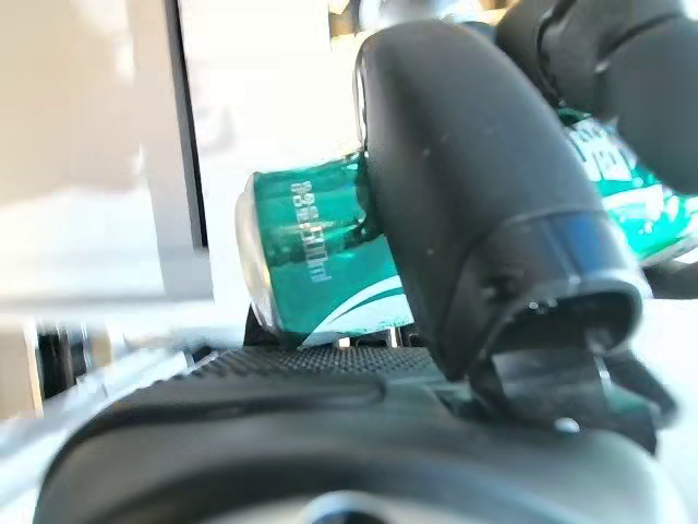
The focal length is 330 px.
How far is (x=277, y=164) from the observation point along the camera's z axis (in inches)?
11.50

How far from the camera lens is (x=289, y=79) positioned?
0.936 feet

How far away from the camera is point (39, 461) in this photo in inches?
8.82

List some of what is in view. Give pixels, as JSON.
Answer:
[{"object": "can", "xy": [316, 262]}]

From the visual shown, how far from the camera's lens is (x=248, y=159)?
0.965ft
